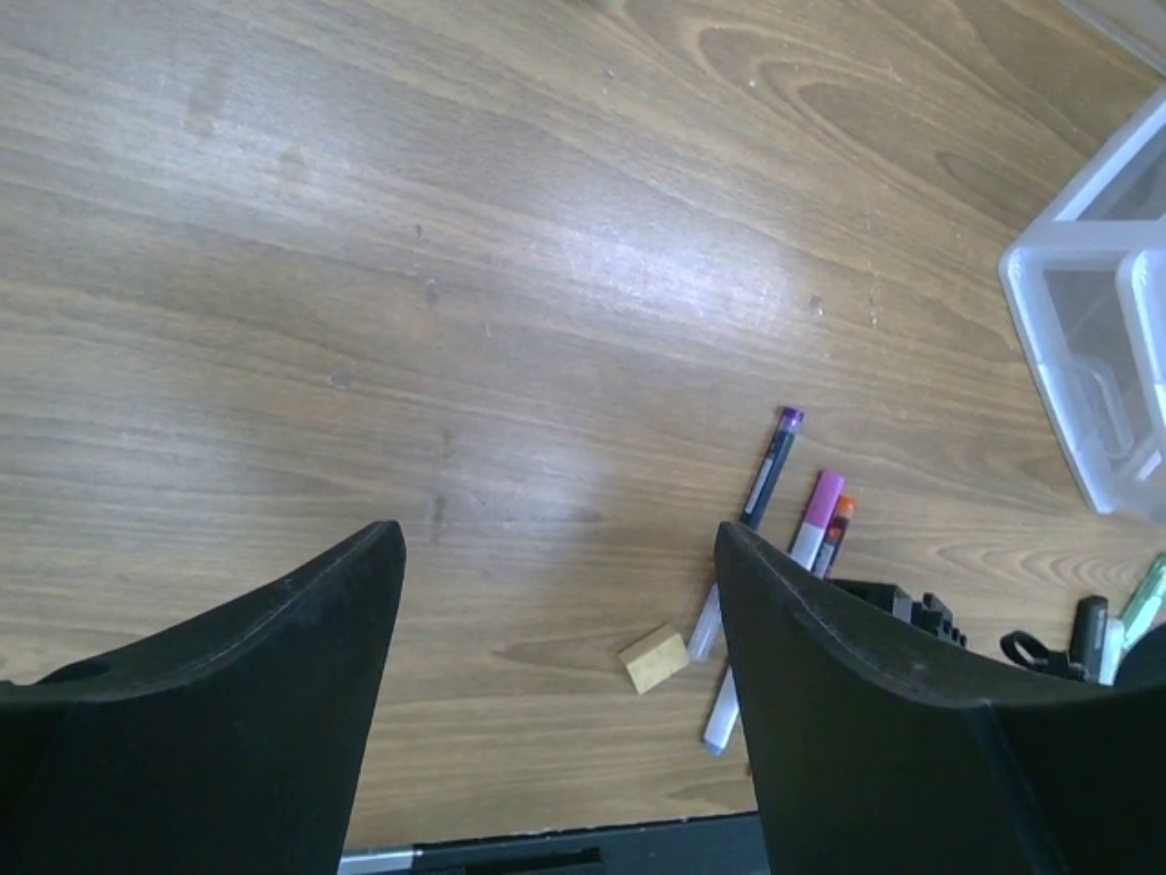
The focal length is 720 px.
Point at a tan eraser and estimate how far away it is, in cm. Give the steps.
Position in the image: (658, 655)
Opposite edges: (629, 674), (682, 642)
Apparent span = √((682 - 629)² + (674 - 642)²) = 62 px
Physical span ≈ 3.2 cm
Depth = focal length × physical span / apparent span = 720 × 3.2 / 62 = 37.2 cm
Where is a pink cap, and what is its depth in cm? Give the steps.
Position in the image: (831, 482)
Opposite edges: (814, 526), (835, 473)
Apparent span = √((835 - 814)² + (526 - 473)²) = 57 px
Physical span ≈ 3.1 cm
Depth = focal length × physical span / apparent span = 720 × 3.1 / 57 = 39.2 cm
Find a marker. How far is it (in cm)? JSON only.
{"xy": [791, 418], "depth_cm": 36.3}
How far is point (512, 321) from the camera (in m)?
0.296
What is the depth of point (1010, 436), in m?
0.452
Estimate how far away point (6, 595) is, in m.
0.247
